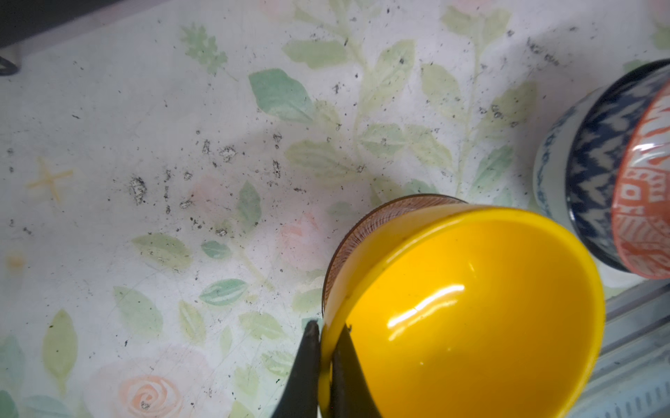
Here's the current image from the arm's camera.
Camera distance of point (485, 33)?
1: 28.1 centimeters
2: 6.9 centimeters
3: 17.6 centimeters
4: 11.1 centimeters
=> 3: 17.6 centimeters
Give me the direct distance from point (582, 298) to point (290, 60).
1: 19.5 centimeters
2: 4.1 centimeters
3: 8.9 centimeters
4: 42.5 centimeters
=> 1: 19.5 centimeters
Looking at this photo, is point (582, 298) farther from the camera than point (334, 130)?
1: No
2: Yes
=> 1: No
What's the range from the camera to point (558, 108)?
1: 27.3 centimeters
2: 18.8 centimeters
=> 2: 18.8 centimeters
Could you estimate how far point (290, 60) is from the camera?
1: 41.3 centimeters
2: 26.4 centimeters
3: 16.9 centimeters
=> 3: 16.9 centimeters
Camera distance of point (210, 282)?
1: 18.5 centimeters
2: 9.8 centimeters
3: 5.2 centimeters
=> 1: 18.5 centimeters
